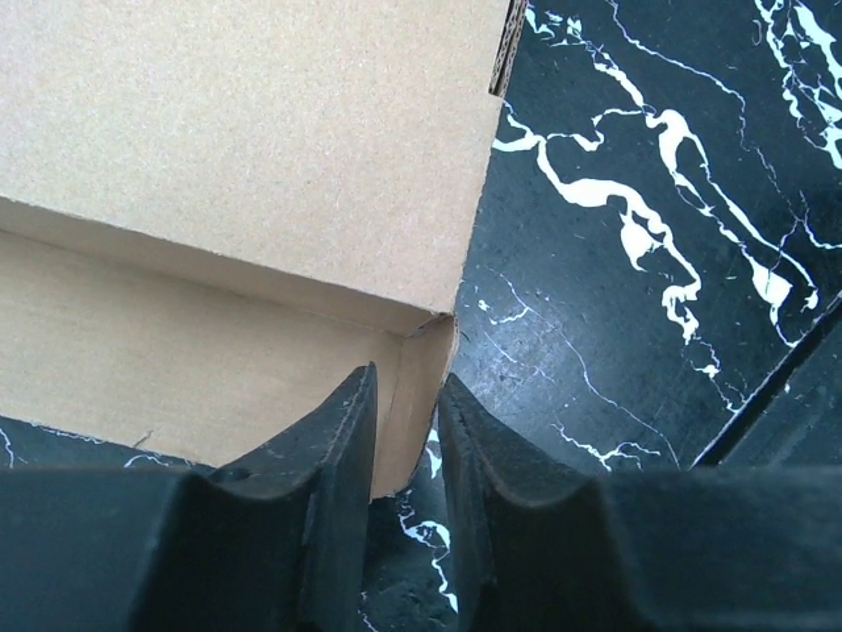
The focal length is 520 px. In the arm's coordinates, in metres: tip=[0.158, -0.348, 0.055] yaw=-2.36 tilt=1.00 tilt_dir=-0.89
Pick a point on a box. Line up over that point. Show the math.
Box: pixel (241, 181)
Going straight down, the gripper lands at: (393, 384)
Offset right in the picture ≈ -0.044 m
Offset up in the picture ≈ 0.049 m
Picture right, in the arm's axes = (cos(yaw), sin(yaw)) = (cos(-2.36), sin(-2.36)) = (-0.710, -0.704)
Picture up, in the arm's axes = (-sin(yaw), cos(yaw)) = (0.704, -0.710)
Move = offset right × picture right + offset up × picture up = -0.044 × (-0.710, -0.704) + 0.049 × (0.704, -0.710) = (0.066, -0.004) m
Target = tip + move = (0.158, -0.348) + (0.066, -0.004) = (0.224, -0.352) m
Length of the move = √(0.066² + (-0.004)²) = 0.066 m
Lined up before moving (within 0.02 m)? 0.066 ≥ 0.02, so no
